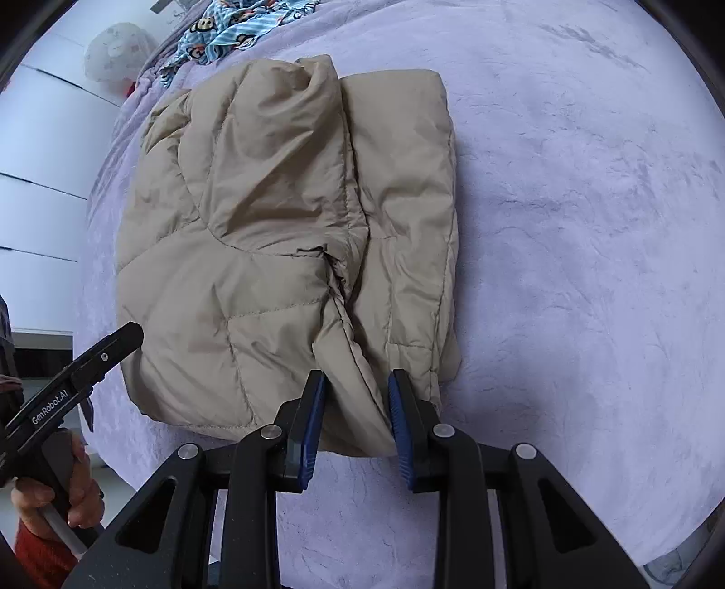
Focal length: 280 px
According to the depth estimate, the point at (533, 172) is 15.8 centimetres from the camera.
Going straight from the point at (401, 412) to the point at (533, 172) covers 19.4 centimetres.
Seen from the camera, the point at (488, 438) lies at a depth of 15.3 centimetres.
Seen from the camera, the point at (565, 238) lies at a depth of 14.9 centimetres.
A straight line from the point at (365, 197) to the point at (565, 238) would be 14.0 centimetres long.
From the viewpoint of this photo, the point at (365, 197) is 14.9 centimetres away.
